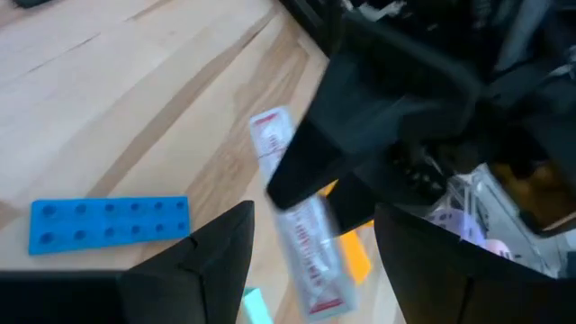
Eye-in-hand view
**Question:** How far ahead of your fingertips is the blue brick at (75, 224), counting only the way the gripper faces, in metres?
**Answer:** 0.061 m

**Question:** Which way should you move, and how far in each direction, so you point directly at the blue brick, in metres?
**Answer:** Left: 0.145 m; down: 0.045 m

